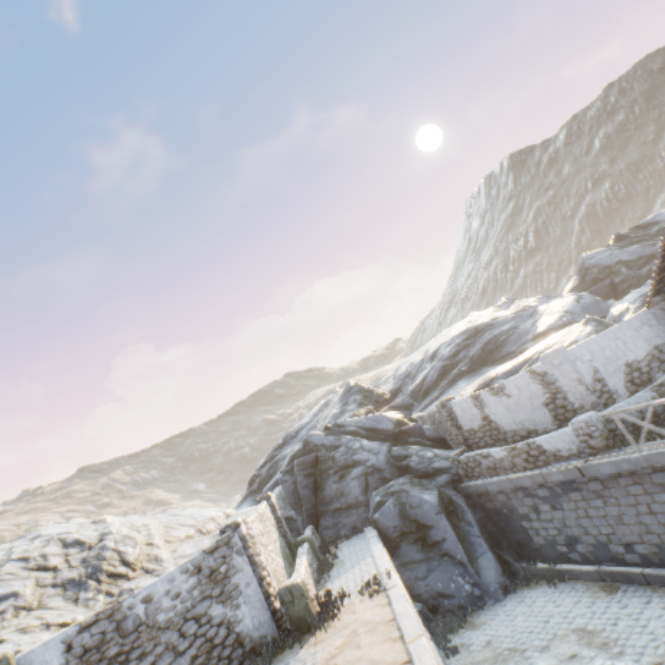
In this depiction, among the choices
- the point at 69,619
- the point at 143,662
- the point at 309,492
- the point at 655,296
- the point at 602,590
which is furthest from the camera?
the point at 309,492

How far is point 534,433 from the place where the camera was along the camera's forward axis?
693 inches

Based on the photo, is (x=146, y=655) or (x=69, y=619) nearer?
(x=146, y=655)

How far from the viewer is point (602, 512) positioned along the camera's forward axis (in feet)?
49.1

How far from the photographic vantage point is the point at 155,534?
21.1m

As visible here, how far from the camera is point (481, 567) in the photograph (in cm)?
1776

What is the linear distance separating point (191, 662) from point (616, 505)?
40.3ft

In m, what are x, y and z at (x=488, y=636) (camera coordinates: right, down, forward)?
(4.62, 9.25, 15.30)

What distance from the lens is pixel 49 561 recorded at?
17977 mm

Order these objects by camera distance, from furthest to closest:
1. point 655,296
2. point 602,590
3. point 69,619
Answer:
1. point 655,296
2. point 602,590
3. point 69,619

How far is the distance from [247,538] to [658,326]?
15381mm

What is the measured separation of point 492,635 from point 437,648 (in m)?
1.79

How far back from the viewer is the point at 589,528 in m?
15.5

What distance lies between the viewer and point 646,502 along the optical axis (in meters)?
13.8

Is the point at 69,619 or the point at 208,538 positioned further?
the point at 208,538

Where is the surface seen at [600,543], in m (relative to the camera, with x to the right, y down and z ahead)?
(7.90, 6.26, 15.22)

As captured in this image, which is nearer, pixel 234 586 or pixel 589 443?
pixel 234 586

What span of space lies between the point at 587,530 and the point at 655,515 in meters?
2.34

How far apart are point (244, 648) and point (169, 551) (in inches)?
353

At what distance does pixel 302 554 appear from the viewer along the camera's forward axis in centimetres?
1687

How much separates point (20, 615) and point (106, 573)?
9.41 feet

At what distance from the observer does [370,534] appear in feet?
61.4

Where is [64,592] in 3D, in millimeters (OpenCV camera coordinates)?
(-9644, 9268, 16072)
